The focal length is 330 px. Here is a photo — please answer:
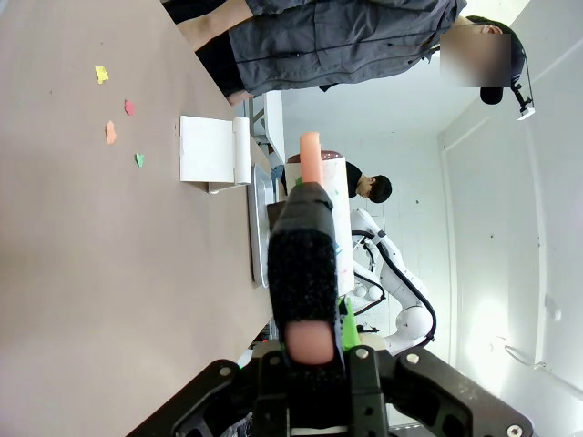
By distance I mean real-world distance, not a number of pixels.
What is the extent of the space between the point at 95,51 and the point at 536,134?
2881 mm

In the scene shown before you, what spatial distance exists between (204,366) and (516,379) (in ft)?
9.948

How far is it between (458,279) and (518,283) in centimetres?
132.2

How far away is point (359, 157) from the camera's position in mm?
4425

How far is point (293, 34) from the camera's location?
66.6 cm

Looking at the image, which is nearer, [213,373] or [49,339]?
[213,373]

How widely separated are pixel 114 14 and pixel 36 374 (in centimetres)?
34.7

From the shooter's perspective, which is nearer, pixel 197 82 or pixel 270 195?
pixel 197 82

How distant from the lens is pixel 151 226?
366 millimetres

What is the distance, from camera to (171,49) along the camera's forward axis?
0.408m

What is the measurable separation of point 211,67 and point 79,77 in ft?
1.916

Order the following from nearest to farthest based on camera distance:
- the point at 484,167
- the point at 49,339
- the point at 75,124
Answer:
1. the point at 49,339
2. the point at 75,124
3. the point at 484,167

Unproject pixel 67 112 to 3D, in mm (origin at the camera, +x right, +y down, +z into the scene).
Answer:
(-192, -102, 214)

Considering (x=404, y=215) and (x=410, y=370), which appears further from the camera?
(x=404, y=215)

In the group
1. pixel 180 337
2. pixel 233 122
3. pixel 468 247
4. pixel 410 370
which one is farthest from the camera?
pixel 468 247

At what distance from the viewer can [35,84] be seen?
171mm

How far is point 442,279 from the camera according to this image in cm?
405.6

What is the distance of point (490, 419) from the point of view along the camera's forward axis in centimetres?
6.6

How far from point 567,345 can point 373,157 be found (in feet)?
11.083

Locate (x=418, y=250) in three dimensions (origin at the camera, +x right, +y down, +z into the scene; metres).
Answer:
(1.598, 0.208, 4.166)

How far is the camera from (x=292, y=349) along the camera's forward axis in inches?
3.70

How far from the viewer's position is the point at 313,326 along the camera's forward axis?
91 millimetres

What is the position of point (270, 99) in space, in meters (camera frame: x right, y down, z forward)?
(-0.135, -0.654, 1.494)
